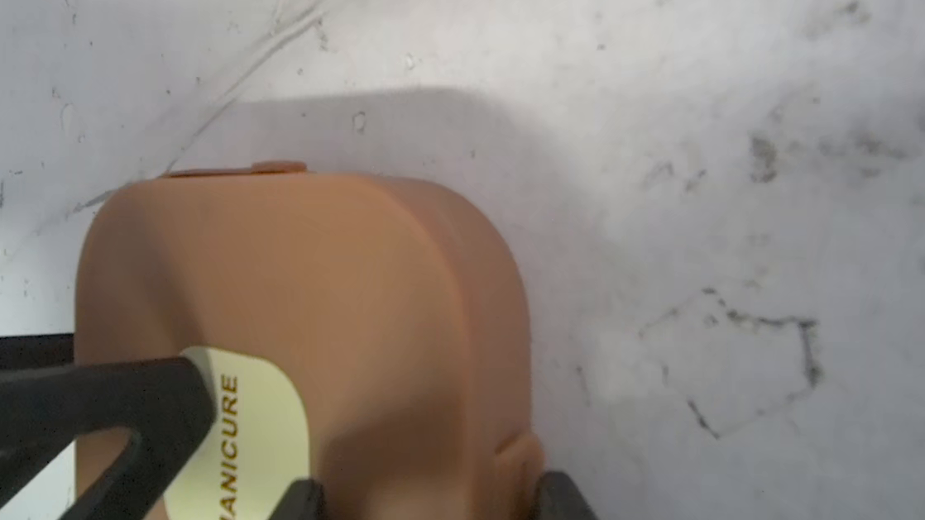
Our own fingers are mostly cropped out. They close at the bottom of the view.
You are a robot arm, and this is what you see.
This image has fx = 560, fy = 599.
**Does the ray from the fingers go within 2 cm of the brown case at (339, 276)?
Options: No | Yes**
No

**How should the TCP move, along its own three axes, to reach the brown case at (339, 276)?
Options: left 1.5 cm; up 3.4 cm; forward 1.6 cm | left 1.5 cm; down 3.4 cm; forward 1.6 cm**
left 1.5 cm; up 3.4 cm; forward 1.6 cm

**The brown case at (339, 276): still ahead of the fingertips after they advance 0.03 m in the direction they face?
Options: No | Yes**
No

